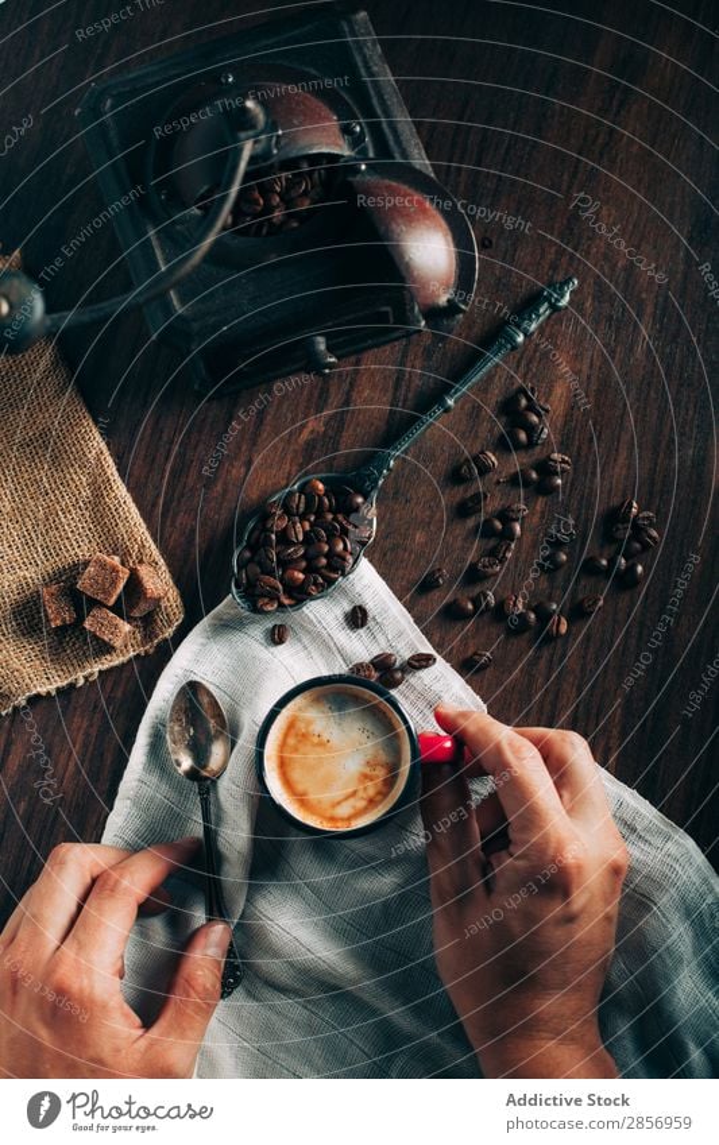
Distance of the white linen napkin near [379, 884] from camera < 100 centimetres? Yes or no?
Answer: Yes.
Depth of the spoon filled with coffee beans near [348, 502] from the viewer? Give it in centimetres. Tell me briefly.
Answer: Estimated at 71 centimetres.
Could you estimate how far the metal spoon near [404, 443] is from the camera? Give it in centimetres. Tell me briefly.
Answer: Estimated at 71 centimetres.
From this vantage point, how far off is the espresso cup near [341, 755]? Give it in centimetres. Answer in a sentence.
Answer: The espresso cup near [341, 755] sits about 69 centimetres away.
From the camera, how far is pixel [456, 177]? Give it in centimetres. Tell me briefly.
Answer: Somewhere near 73 centimetres.
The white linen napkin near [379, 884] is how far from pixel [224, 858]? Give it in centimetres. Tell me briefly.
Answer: Roughly 7 centimetres in a straight line.
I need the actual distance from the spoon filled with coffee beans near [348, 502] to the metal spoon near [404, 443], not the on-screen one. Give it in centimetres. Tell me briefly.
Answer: Estimated: 4 centimetres.
